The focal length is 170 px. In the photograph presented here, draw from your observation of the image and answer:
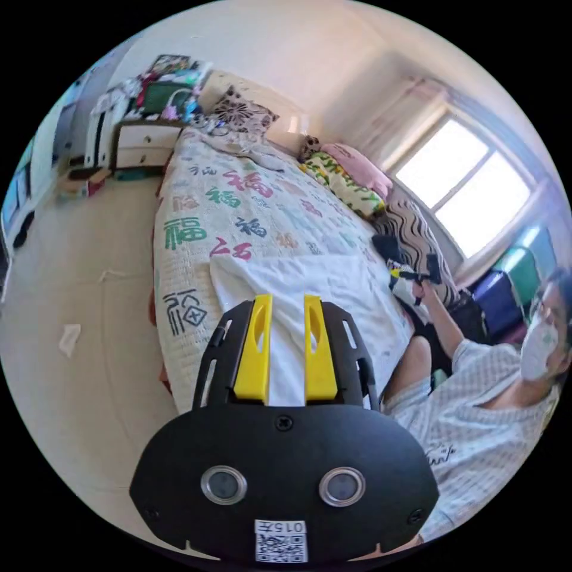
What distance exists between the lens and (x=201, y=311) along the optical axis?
0.858ft

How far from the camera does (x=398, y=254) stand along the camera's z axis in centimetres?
94.5

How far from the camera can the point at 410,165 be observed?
149.8cm

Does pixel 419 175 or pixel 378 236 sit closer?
pixel 378 236

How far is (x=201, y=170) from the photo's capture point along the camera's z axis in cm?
52.7

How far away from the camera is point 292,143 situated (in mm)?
1687

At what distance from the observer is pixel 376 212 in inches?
56.93

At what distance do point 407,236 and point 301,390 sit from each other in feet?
5.024

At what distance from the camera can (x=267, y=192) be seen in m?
0.650

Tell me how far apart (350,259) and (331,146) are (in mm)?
1827

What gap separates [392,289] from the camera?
0.740 meters

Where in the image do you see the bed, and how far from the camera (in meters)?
(239, 202), 0.503 meters

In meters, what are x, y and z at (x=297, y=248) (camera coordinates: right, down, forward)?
(0.028, -0.132, 0.505)

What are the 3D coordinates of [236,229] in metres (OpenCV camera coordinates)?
(-0.141, -0.170, 0.428)

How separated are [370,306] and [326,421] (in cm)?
58.1

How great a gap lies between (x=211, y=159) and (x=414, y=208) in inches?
69.22

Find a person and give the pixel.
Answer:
[477,416]

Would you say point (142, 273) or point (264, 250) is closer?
point (264, 250)
